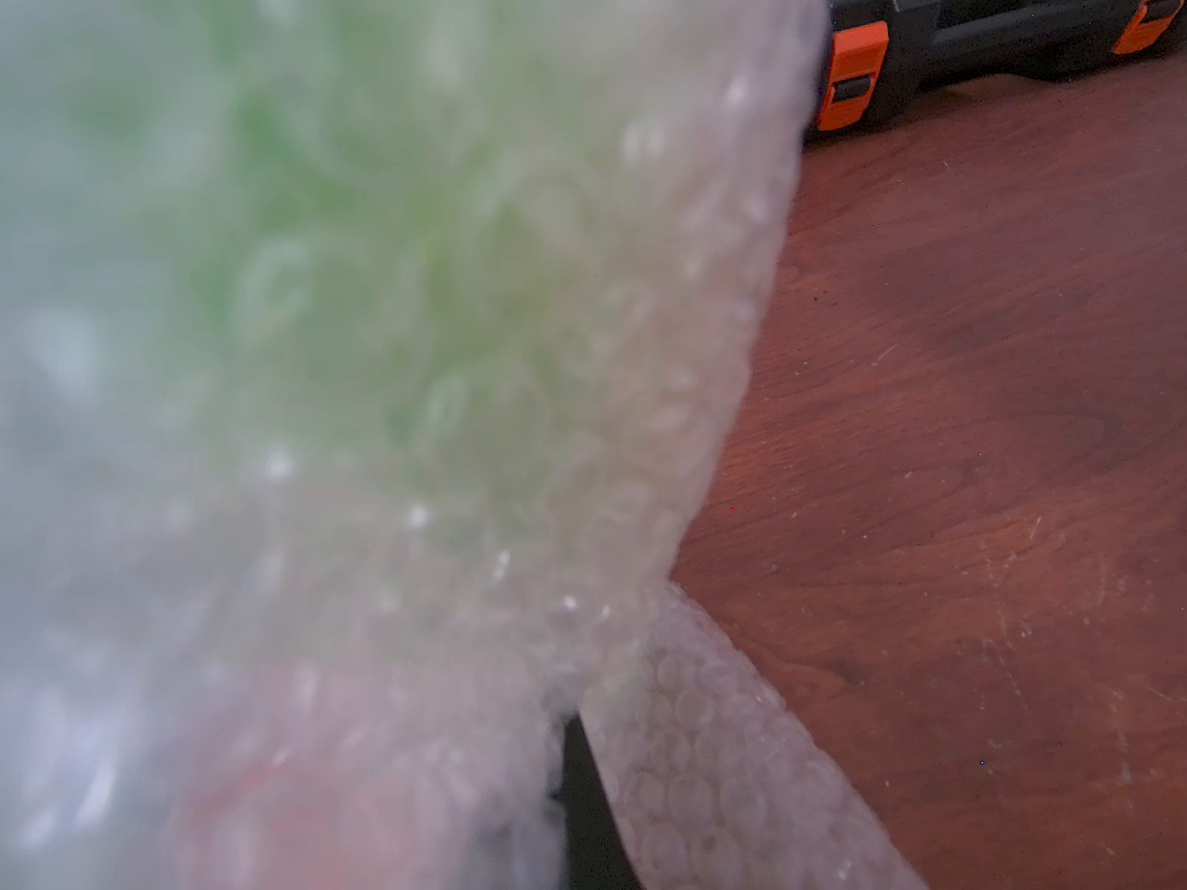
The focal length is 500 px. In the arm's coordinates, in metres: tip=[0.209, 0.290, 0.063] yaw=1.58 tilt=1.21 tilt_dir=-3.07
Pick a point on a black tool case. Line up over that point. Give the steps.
Black tool case: pixel (938, 46)
Spot straight below the gripper: (576, 776)
Error right in the image: about 0.241 m
Error up in the image: about 0.350 m
Image right, in the arm's axes = (cos(yaw), sin(yaw)) = (cos(1.58), sin(1.58)) = (-0.009, 1.000)
Image up, in the arm's axes = (-sin(yaw), cos(yaw)) = (-1.000, -0.009)
Move = error right * image right + error up * image up = 0.241 * (-0.009, 1.000) + 0.350 * (-1.000, -0.009) = (-0.352, 0.238) m
Target = tip + move = (0.209, 0.290) + (-0.352, 0.238) = (-0.143, 0.528) m
Length of the move = sqrt((-0.352)^2 + 0.238^2) = 0.425 m
Already lined up (within 0.02 m)? 0.425 >= 0.02, so no
